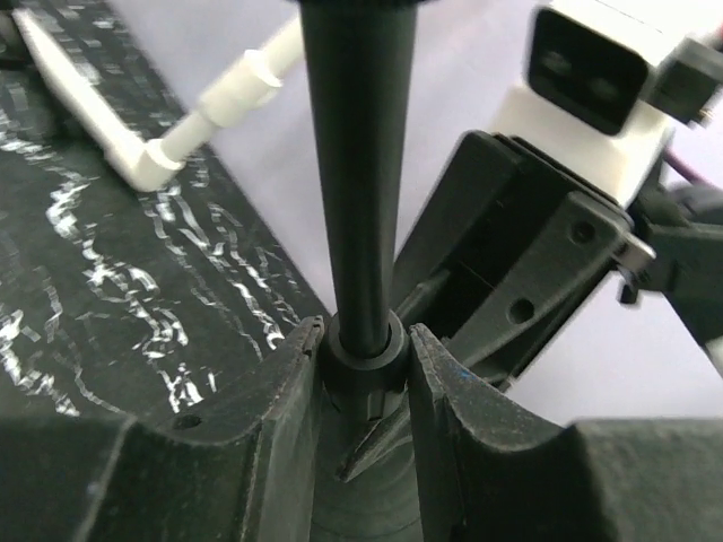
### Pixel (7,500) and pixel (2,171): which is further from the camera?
Pixel (2,171) is the more distant one.

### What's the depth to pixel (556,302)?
It's about 162 millimeters away.

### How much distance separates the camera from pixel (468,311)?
Roughly 192 millimeters from the viewpoint.

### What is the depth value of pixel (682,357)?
About 545 millimeters from the camera.

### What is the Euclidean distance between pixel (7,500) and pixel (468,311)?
Somewhere around 174 millimeters.

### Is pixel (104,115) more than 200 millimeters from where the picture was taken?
yes

